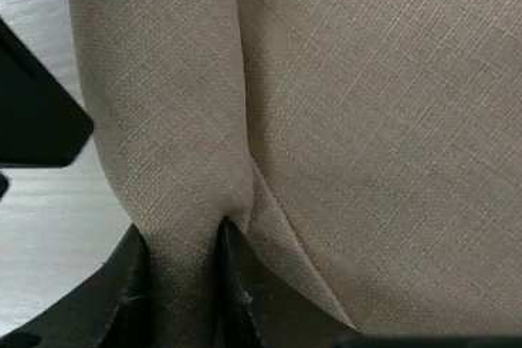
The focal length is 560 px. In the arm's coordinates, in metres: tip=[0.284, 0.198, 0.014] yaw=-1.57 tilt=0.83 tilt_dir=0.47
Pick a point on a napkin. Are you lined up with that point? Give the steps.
Napkin: at (409, 36)
Going straight down, the gripper lands at: (186, 242)
Gap right in the picture ≈ 0.053 m
Gap up in the picture ≈ 0.052 m
Picture right, in the arm's axes = (cos(yaw), sin(yaw)) = (cos(-1.57), sin(-1.57)) = (0.001, -1.000)
Picture up, in the arm's axes = (-sin(yaw), cos(yaw)) = (1.000, 0.001)
Move = gap right · picture right + gap up · picture up = 0.053 · (0.001, -1.000) + 0.052 · (1.000, 0.001) = (0.052, -0.053) m
Target = tip + move = (0.284, 0.198) + (0.052, -0.053) = (0.336, 0.145) m
Distance to move = √(0.052² + (-0.053)²) = 0.074 m
Lined up (within 0.02 m)? 0.074 ≥ 0.02, so no
